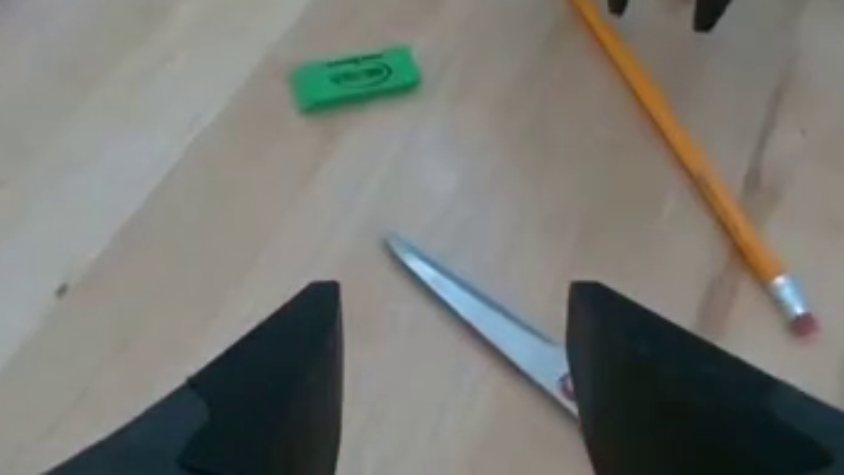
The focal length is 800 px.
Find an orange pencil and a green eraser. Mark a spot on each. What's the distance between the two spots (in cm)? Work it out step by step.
Orange pencil: pixel (761, 259), depth ≈ 27.5 cm
Green eraser: pixel (372, 75), depth ≈ 31.1 cm
Gap in the image plane ≈ 15.2 cm
Depth gap = 31.1 - 27.5 = 3.6 cm
Total distance = √(gap in the image plane² + depth gap²) = √(15.2² + 3.6²) = 15.6 cm
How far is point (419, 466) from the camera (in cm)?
23.6
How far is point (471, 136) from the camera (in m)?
0.30
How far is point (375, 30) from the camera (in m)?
0.33
